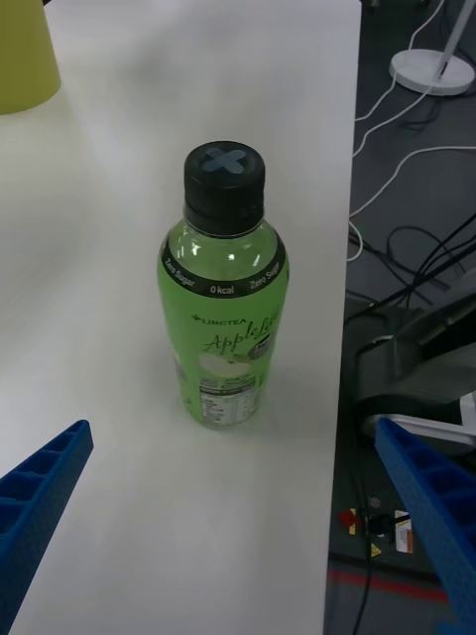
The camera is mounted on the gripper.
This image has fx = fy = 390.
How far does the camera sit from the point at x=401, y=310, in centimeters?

102.9 centimeters

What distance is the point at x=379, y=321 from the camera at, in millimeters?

988 millimeters

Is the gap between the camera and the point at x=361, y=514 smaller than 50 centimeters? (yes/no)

No

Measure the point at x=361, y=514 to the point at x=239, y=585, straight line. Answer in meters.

0.597 meters

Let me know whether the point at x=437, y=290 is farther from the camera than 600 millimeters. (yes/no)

Yes

